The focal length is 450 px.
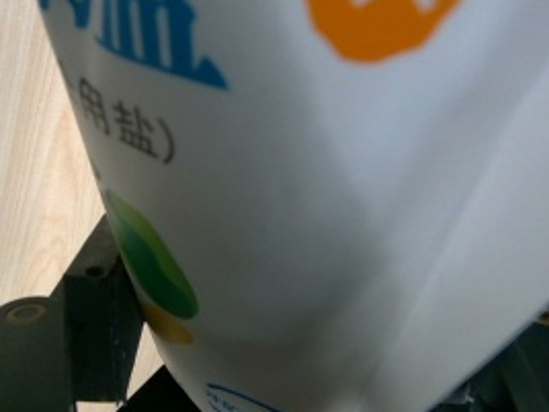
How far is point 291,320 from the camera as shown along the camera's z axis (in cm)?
6.5

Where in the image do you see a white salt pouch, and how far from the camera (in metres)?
(353,185), 0.051 metres

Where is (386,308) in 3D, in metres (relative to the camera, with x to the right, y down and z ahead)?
(0.015, 0.014, 0.066)

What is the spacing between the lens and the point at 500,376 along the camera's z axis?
0.226 ft

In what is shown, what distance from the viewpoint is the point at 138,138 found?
5.2 cm

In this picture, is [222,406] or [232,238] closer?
[232,238]

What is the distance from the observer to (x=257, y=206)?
0.05 m

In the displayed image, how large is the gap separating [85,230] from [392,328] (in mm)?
240

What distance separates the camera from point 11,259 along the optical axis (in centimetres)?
21.0

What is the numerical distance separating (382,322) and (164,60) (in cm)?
4.7

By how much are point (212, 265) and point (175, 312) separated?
1.6 centimetres

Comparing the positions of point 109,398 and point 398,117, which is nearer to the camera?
point 398,117

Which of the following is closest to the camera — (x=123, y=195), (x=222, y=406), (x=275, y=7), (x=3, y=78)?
(x=275, y=7)

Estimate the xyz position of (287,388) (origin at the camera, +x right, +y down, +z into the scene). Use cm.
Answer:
(0.2, 3.1, 7.7)

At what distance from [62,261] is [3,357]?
0.710 feet

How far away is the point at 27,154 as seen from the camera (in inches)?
7.80

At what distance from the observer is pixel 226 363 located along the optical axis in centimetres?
7.5

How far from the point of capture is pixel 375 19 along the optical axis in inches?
1.62
